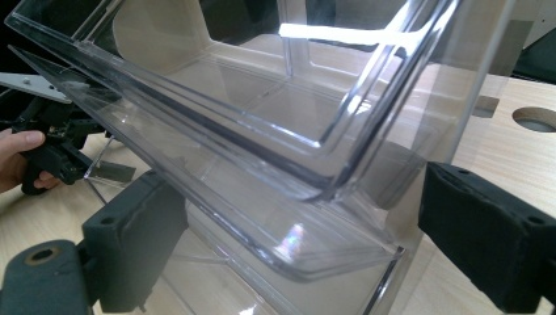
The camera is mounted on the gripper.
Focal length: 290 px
Assess if the spot at pixel 328,294 is at a larger distance from the camera than the spot at pixel 190,261.
=> no
Who is nearer to the camera, the spot at pixel 186,261 or the spot at pixel 29,223? Answer in a sentence.
=> The nearer one is the spot at pixel 186,261.
how far between the spot at pixel 29,223 and the spot at pixel 328,294
In inches, please. No need to be exact. Tell me briefly.
=> Roughly 14 inches in a straight line.
How far is the spot at pixel 527,260 away from the spot at pixel 190,261 in inches? No need to be exact. Tell me briefly.
=> Somewhere around 10 inches.
I want to know how far the spot at pixel 159,218 is from the camera. In inches, please. No need to be exact. Tell me briefly.
=> Around 3 inches.
What's the depth to the spot at pixel 464,251 in inches? No need to be exact. Answer in a sentence.
=> It's 3 inches away.
